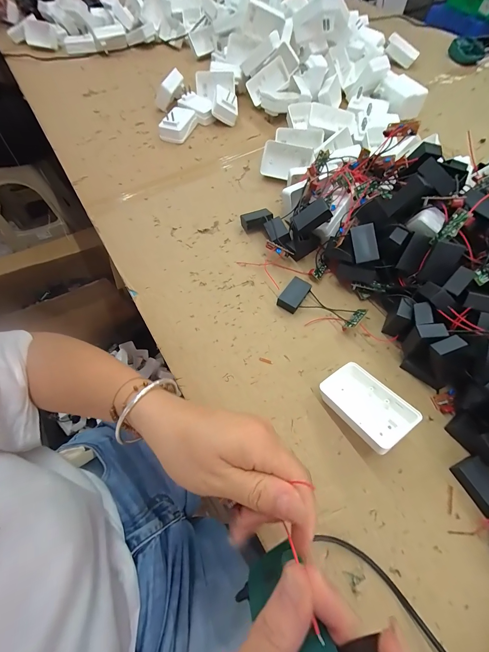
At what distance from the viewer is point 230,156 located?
0.565m

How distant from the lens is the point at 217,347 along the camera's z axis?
353mm

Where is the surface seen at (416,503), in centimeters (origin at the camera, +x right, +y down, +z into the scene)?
(17.3, 17.8, 27.1)

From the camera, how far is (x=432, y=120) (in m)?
0.621

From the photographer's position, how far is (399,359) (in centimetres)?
34.5

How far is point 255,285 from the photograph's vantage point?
40.1cm

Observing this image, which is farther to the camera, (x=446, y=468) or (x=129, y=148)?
(x=129, y=148)

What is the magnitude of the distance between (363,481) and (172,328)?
28.5 cm

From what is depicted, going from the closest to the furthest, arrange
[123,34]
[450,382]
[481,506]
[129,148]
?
1. [481,506]
2. [450,382]
3. [129,148]
4. [123,34]

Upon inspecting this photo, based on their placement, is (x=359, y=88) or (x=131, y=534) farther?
(x=359, y=88)

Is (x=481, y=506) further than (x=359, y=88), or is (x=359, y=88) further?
(x=359, y=88)

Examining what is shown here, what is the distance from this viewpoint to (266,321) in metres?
0.371

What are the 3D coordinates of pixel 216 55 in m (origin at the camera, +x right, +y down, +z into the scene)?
(-0.074, -0.717, 0.715)

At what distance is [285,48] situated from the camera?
1.935 ft

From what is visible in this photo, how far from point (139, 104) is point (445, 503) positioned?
3.120 ft

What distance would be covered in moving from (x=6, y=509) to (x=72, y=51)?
122.9cm

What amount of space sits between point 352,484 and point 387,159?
0.444 metres

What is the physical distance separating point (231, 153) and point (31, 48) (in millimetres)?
837

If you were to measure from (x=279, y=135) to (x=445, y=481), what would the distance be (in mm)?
600

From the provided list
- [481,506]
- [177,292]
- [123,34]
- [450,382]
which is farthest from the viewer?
[123,34]

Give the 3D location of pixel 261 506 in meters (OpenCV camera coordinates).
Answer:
(0.010, 0.105, 0.157)

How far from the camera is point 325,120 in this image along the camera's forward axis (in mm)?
552

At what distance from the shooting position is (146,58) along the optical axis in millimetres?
837
